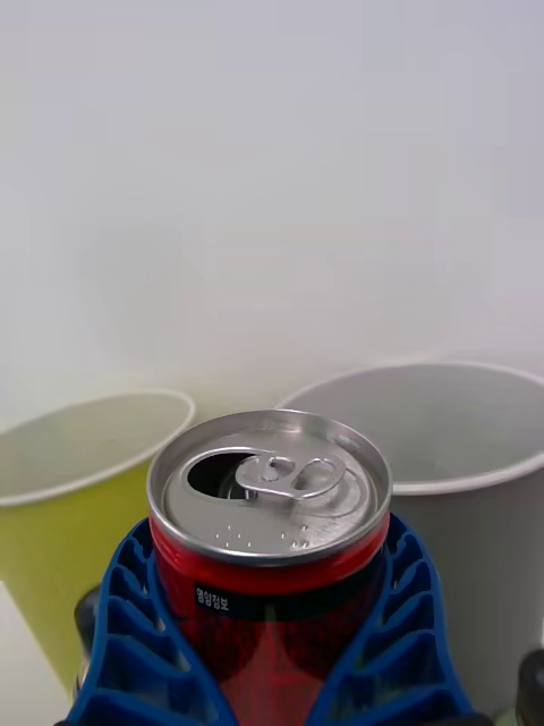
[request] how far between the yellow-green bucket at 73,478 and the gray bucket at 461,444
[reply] 36.0 centimetres.
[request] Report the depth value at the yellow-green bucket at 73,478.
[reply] 42.5 centimetres.
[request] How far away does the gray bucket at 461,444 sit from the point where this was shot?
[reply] 38.4 centimetres.
